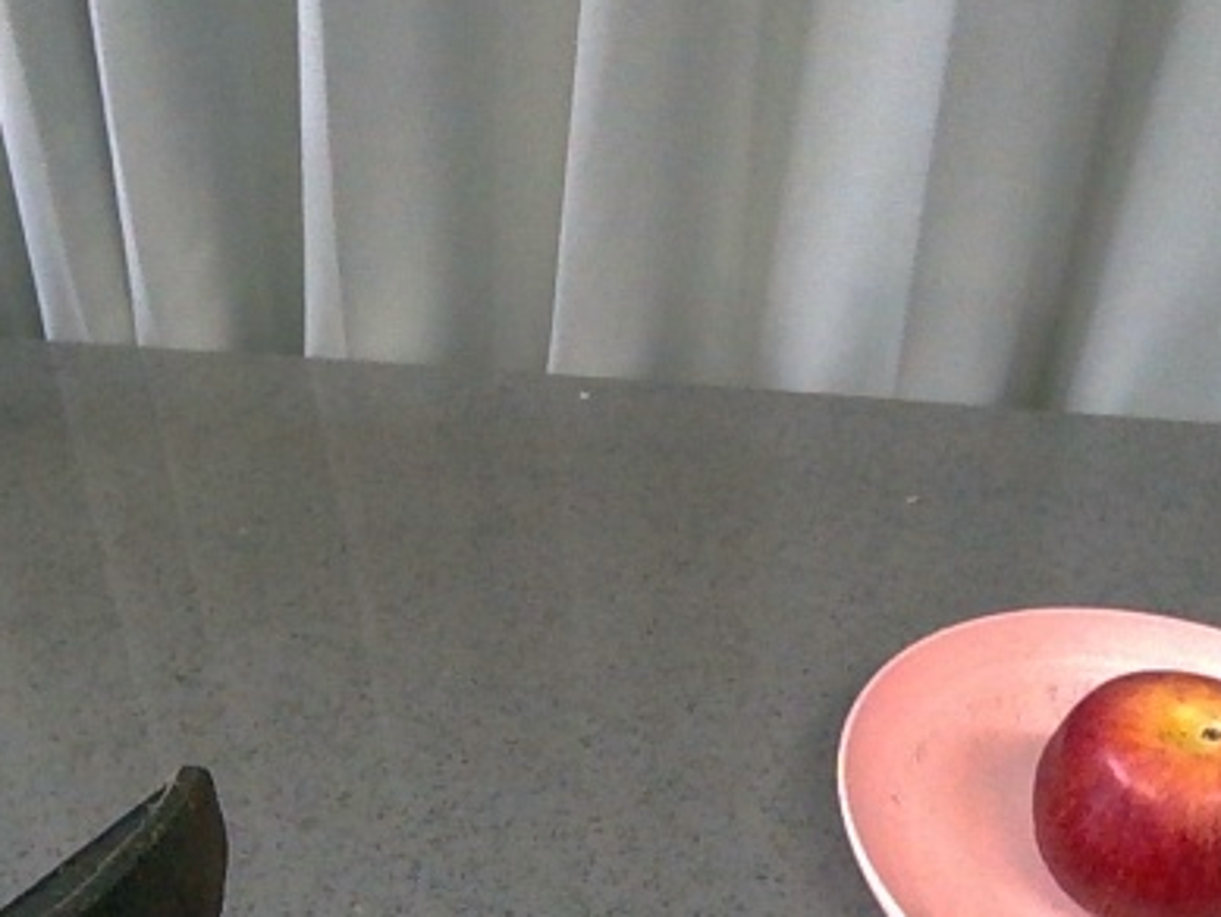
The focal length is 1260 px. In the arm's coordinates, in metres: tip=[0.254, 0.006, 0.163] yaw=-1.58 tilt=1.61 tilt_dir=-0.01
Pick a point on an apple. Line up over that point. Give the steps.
Apple: pixel (1166, 792)
Spot straight below the gripper: below the picture
Offset right in the picture ≈ 0.157 m
Offset up in the picture ≈ 0.203 m
Picture right, in the arm's axes = (cos(yaw), sin(yaw)) = (cos(-1.58), sin(-1.58)) = (-0.009, -1.000)
Picture up, in the arm's axes = (-sin(yaw), cos(yaw)) = (1.000, -0.009)
Move = offset right × picture right + offset up × picture up = 0.157 × (-0.009, -1.000) + 0.203 × (1.000, -0.009) = (0.202, -0.159) m
New position = tip + move = (0.254, 0.006) + (0.202, -0.159) = (0.456, -0.153) m
Length of the move = √(0.202² + (-0.159)²) = 0.257 m
Lined up before the move (within 0.02 m)? 0.257 ≥ 0.02, so no
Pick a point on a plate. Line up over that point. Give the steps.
Plate: pixel (949, 827)
Spot straight below the gripper: below the picture
Offset right in the picture ≈ 0.117 m
Offset up in the picture ≈ 0.255 m
Picture right, in the arm's axes = (cos(yaw), sin(yaw)) = (cos(-1.58), sin(-1.58)) = (-0.009, -1.000)
Picture up, in the arm's axes = (-sin(yaw), cos(yaw)) = (1.000, -0.009)
Move = offset right × picture right + offset up × picture up = 0.117 × (-0.009, -1.000) + 0.255 × (1.000, -0.009) = (0.254, -0.119) m
New position = tip + move = (0.254, 0.006) + (0.254, -0.119) = (0.508, -0.113) m
Length of the move = √(0.254² + (-0.119)²) = 0.280 m
Lined up before the move (within 0.02 m)? 0.280 ≥ 0.02, so no
